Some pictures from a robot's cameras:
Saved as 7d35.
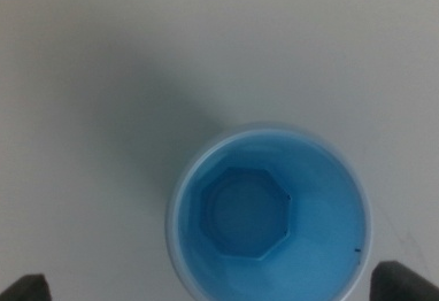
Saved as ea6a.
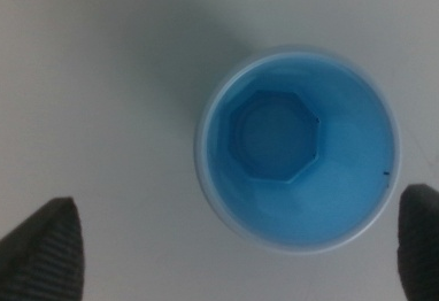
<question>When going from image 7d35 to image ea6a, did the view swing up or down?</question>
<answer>Down</answer>
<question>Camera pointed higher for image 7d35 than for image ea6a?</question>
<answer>Yes</answer>
